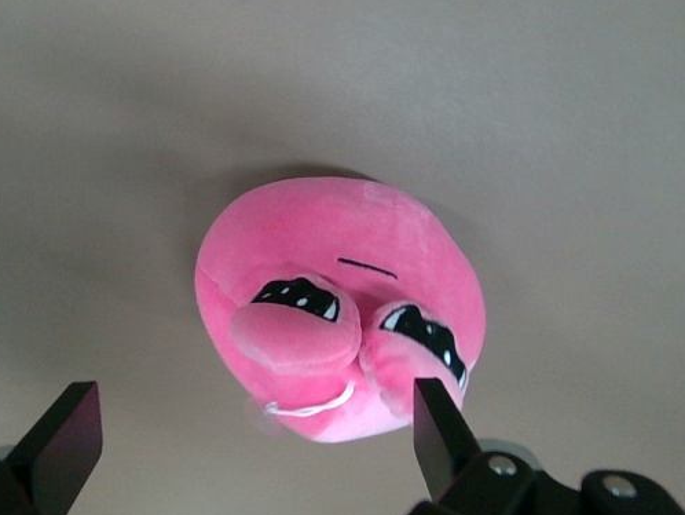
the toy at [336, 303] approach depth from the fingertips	0.083 meters
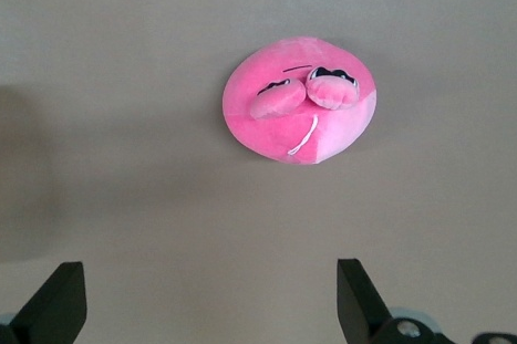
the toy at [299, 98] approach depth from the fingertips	0.274 meters
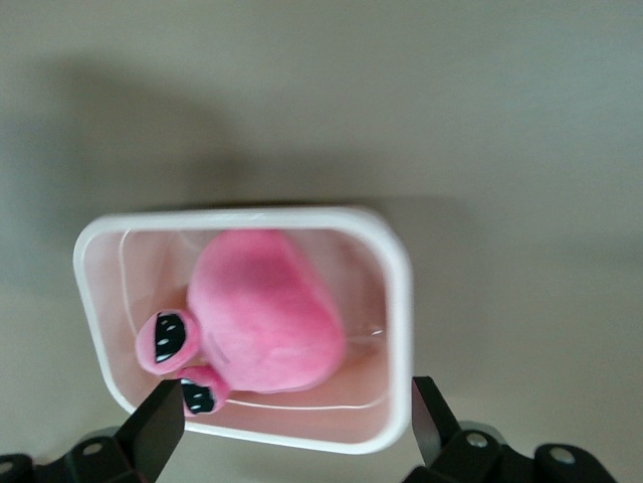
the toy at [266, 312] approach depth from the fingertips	0.205 meters
